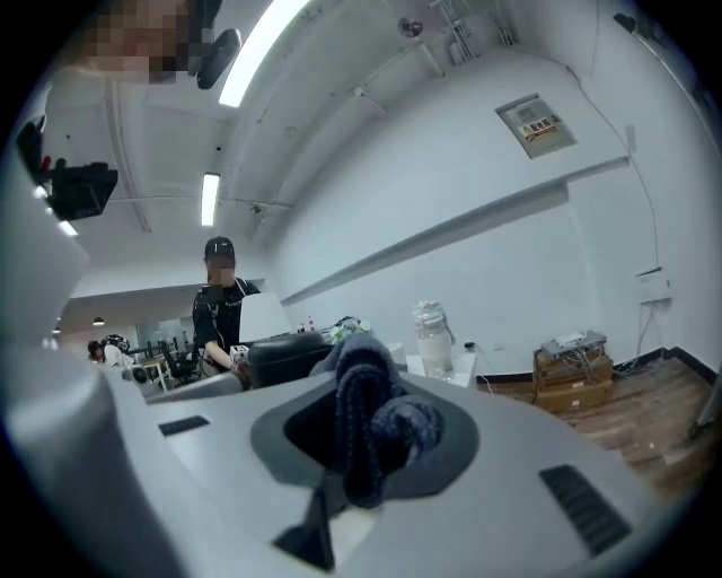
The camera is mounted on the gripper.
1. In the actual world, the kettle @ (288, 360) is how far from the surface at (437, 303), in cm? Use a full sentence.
A straight line from the kettle @ (288, 360) to the surface at (437, 303) would be 42.6 centimeters long.
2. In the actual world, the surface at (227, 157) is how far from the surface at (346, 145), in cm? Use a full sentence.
A straight line from the surface at (227, 157) to the surface at (346, 145) would be 168.9 centimeters long.
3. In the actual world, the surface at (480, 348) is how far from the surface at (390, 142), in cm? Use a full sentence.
A straight line from the surface at (480, 348) to the surface at (390, 142) would be 225.3 centimeters long.
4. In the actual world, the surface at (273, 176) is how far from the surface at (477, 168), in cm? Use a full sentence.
A straight line from the surface at (273, 176) to the surface at (477, 168) would be 285.8 centimeters long.
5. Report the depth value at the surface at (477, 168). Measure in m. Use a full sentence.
The range from the camera to the surface at (477, 168) is 1.066 meters.
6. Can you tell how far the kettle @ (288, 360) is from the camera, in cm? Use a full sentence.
Along the camera's viewing axis, the kettle @ (288, 360) is 15.4 centimeters out.
